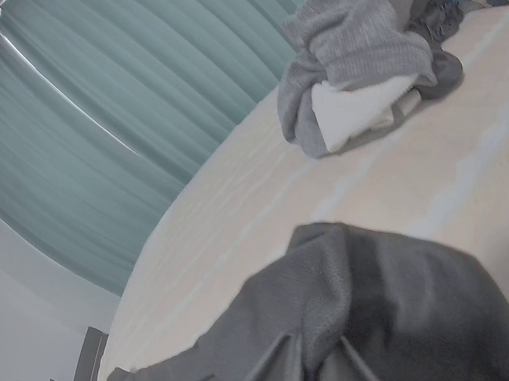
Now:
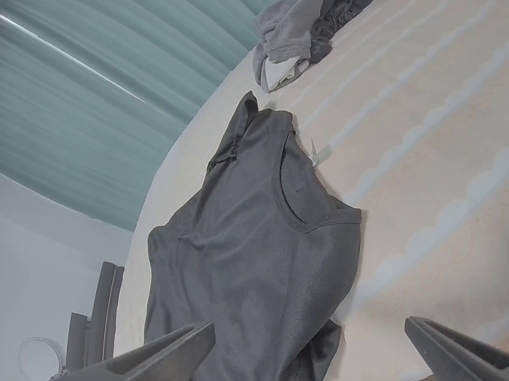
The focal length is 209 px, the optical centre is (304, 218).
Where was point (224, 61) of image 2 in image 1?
[230, 115]
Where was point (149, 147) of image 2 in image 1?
[142, 206]
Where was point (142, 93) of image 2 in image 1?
[136, 144]
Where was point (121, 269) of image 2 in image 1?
[105, 337]
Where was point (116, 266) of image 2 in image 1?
[102, 334]
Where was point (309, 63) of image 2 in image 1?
[421, 99]
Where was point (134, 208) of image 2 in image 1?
[123, 270]
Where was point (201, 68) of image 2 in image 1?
[204, 121]
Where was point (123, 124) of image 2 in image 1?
[114, 178]
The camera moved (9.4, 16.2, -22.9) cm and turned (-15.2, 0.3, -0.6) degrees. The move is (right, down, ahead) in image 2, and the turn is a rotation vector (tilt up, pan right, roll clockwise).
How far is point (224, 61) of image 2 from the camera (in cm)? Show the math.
Same point in image 1: (230, 115)
Lens distortion: too large to triangulate
Estimated depth: about 123.5 cm
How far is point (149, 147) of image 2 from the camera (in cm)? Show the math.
Same point in image 1: (142, 206)
Lens distortion: too large to triangulate
Estimated depth: about 153.0 cm
